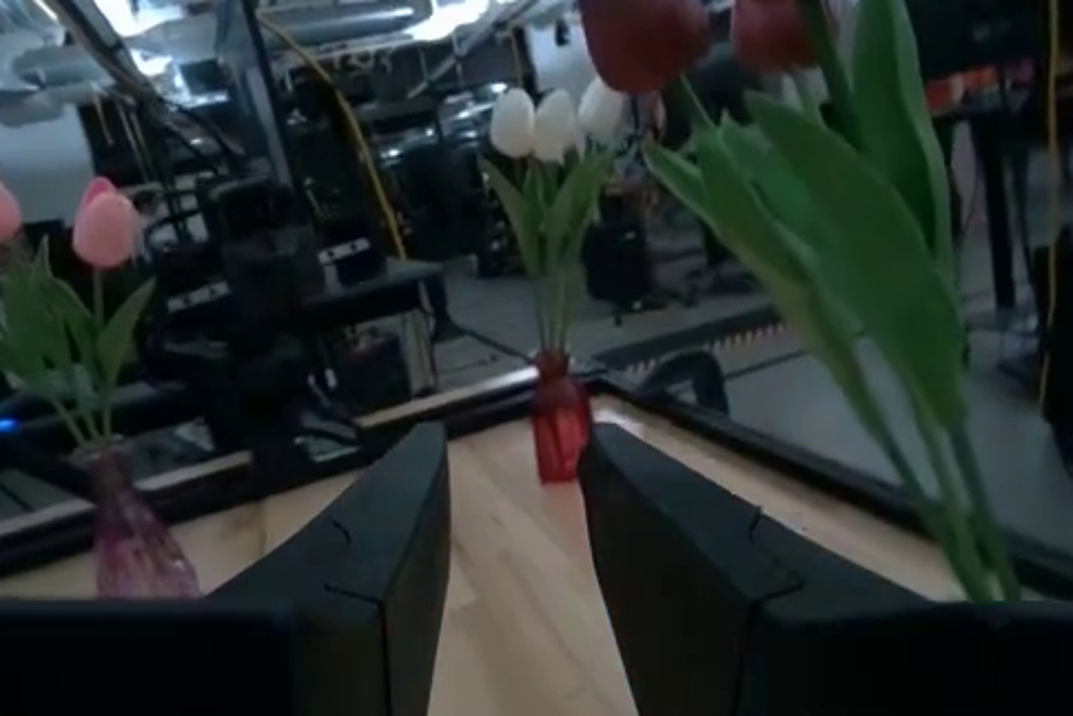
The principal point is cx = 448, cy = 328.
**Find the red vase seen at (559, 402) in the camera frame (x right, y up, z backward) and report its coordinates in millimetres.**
(89, -63, -617)

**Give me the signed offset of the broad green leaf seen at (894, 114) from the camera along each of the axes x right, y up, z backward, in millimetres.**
(102, 50, -166)

